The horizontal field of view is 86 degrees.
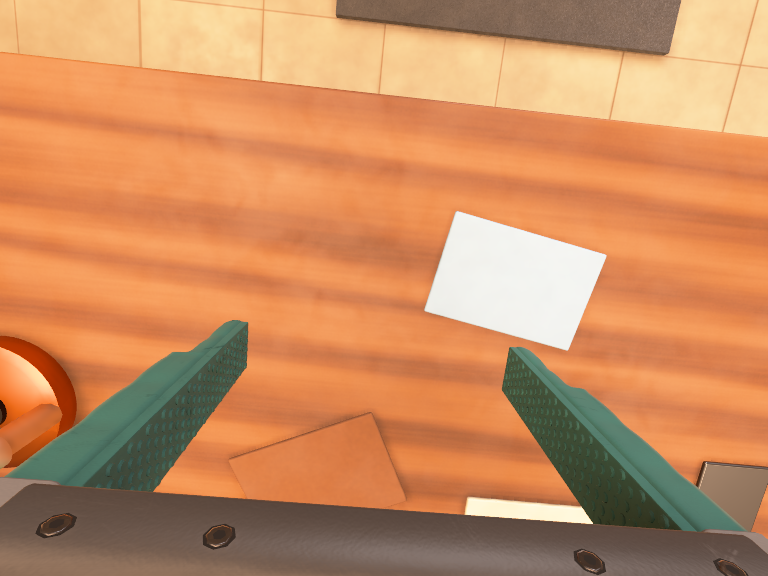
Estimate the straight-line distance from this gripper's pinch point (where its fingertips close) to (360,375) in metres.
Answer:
0.13

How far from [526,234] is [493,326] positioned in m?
0.07

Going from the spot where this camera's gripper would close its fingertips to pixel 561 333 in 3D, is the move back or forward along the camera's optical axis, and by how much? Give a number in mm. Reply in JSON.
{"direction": "forward", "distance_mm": 116}

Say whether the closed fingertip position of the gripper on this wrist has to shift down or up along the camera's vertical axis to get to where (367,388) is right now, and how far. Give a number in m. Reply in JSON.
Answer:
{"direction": "down", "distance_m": 0.048}

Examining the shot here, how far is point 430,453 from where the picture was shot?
348mm

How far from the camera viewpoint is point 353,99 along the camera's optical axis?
0.941ft

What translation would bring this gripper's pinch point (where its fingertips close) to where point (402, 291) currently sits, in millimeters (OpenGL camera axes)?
(17, 32, -112)

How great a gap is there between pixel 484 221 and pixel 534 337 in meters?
0.10

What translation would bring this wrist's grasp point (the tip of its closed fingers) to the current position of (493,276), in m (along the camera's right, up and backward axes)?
(0.086, 0.043, -0.106)

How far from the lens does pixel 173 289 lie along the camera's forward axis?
1.038 ft

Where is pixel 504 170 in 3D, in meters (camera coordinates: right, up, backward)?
(0.087, 0.085, -0.297)

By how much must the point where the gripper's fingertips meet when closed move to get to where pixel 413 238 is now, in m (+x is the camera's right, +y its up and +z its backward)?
(0.025, 0.072, -0.103)

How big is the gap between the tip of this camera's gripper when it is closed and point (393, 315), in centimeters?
11.7

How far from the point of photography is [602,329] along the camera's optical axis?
1.064ft

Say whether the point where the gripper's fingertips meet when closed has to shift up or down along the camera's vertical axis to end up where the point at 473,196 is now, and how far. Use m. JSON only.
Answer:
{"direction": "up", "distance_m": 0.102}

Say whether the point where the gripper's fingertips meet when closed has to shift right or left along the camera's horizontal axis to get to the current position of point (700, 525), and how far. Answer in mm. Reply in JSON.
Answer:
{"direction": "right", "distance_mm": 74}

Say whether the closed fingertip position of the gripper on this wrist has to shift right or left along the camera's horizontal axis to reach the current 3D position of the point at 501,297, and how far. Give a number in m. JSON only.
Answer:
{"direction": "right", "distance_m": 0.093}

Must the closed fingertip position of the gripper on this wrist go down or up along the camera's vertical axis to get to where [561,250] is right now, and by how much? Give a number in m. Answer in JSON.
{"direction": "up", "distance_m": 0.062}

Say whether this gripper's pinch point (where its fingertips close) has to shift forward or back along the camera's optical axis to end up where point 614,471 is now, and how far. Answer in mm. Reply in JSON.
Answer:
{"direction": "back", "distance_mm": 89}

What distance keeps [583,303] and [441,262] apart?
0.378ft
